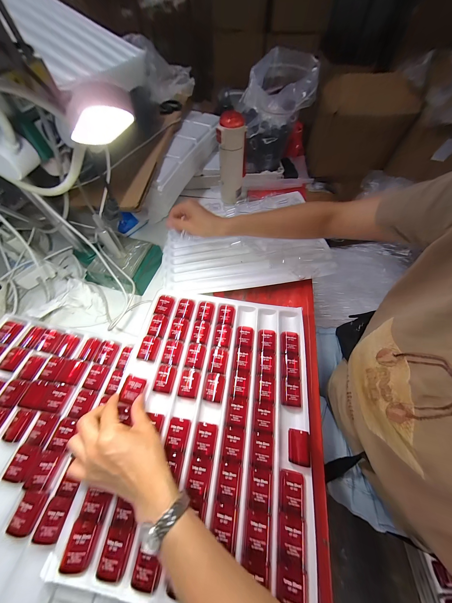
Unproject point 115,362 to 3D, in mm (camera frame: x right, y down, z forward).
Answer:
(-209, 115, 358)

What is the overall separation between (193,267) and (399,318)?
378 millimetres

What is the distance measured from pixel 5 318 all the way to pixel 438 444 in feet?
2.219

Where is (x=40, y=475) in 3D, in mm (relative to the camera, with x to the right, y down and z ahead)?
(-262, 246, 270)

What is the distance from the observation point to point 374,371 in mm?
264

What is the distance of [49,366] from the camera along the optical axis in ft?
1.124

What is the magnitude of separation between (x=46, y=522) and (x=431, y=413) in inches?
18.45

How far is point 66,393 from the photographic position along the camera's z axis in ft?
1.071

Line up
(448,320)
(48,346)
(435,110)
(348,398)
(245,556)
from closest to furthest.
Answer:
(448,320) < (245,556) < (348,398) < (48,346) < (435,110)

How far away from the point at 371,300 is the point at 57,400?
875 mm

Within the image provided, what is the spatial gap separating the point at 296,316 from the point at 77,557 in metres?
0.438

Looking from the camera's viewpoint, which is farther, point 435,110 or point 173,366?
point 435,110

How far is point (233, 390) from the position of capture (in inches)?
12.05

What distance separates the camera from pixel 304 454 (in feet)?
0.868

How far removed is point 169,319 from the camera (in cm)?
36.9

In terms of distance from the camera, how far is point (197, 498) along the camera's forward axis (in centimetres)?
24.0

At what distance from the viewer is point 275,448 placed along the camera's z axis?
0.886 ft

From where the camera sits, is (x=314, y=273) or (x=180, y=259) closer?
(x=314, y=273)

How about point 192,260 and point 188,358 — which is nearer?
point 188,358

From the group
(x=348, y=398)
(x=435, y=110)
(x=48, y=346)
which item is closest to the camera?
(x=348, y=398)

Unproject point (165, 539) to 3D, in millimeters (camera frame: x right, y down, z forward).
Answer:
(-58, 226, 181)

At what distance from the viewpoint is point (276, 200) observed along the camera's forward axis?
1.815ft

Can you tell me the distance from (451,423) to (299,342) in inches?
7.68
